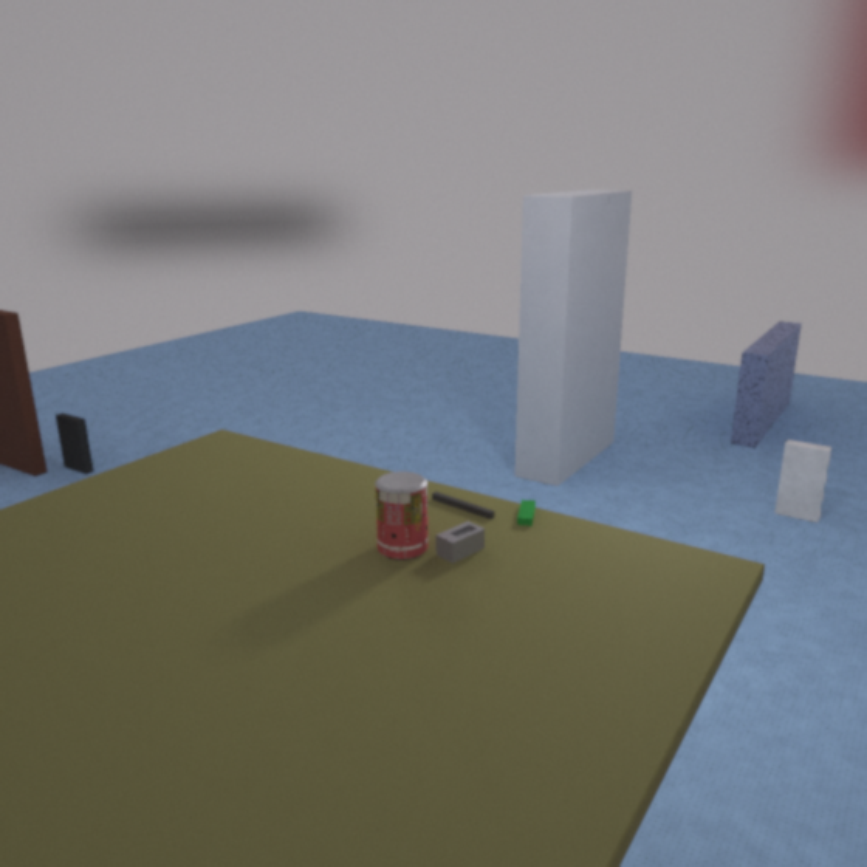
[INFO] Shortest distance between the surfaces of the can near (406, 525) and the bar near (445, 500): 12.6 centimetres
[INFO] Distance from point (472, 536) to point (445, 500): 17.8 centimetres
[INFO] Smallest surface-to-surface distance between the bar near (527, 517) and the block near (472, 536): 9.2 centimetres
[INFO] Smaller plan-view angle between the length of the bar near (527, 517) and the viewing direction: 11°
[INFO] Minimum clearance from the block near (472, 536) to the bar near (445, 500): 8.0 centimetres
